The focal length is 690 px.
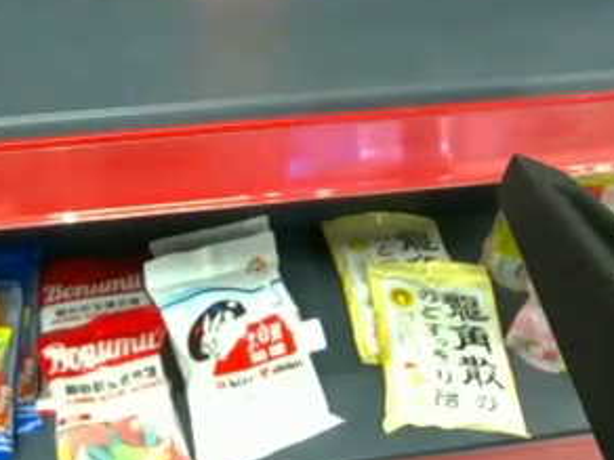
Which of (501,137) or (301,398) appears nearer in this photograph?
(501,137)

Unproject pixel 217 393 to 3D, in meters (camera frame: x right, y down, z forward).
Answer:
(-0.085, 0.154, 0.649)

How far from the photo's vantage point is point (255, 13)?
0.382m

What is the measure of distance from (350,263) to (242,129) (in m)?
0.487

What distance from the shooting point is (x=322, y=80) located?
0.337 metres

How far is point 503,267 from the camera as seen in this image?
78.3 centimetres

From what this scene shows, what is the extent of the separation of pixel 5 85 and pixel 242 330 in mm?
409

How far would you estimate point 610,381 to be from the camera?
4.21 inches

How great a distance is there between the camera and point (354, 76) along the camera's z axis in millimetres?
342

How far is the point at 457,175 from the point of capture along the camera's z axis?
35.1 centimetres

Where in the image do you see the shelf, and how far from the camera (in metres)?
(146, 49), 0.347 metres

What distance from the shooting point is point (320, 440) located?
661 millimetres

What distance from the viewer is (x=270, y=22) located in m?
0.376

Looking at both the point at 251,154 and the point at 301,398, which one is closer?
the point at 251,154

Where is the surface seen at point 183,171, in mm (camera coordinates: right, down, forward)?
(-57, -27, 315)

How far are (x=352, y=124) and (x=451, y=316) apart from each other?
0.460m

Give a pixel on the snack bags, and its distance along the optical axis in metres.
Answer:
[221, 374], 0.656 metres

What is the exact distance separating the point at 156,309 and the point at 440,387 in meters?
0.284

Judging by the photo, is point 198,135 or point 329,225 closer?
point 198,135
